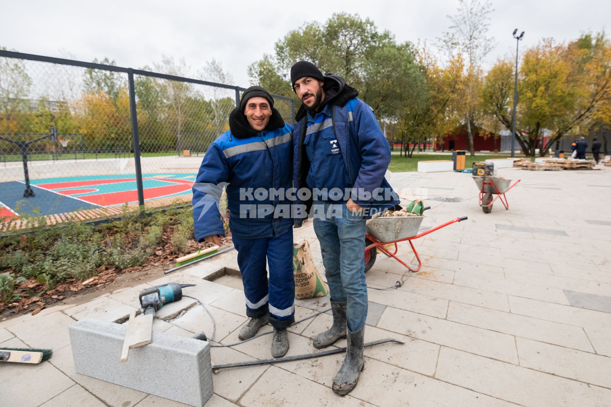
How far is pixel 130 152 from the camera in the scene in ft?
18.0

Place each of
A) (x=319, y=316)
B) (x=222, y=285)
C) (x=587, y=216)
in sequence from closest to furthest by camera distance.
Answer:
(x=319, y=316)
(x=222, y=285)
(x=587, y=216)

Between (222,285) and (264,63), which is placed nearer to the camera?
(222,285)

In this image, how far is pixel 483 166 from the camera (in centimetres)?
638

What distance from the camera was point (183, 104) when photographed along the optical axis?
246 inches

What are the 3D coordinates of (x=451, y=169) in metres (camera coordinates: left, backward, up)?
(-8.04, -17.41, 1.87)

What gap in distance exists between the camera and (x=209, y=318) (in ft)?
8.74

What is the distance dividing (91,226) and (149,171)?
2.82 metres

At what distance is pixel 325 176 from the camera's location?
6.53 feet

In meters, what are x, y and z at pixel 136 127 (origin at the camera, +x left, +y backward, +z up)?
(2.77, -5.17, 1.25)

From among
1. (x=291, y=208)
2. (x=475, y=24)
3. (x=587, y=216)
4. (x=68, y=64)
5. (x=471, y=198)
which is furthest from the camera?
(x=475, y=24)

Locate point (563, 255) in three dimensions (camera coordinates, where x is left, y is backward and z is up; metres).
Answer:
(-3.31, -4.05, -0.67)

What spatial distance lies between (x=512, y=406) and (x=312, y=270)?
1.70 m

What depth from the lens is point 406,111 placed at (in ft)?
88.5

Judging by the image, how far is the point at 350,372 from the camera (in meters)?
1.90

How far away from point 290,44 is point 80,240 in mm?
24153

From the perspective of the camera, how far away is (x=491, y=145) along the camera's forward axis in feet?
149

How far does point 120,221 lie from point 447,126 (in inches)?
1092

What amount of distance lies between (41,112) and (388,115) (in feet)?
83.7

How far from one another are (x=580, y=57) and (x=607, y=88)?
6034mm

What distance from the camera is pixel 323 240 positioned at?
6.99 ft

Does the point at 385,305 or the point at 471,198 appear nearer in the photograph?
the point at 385,305
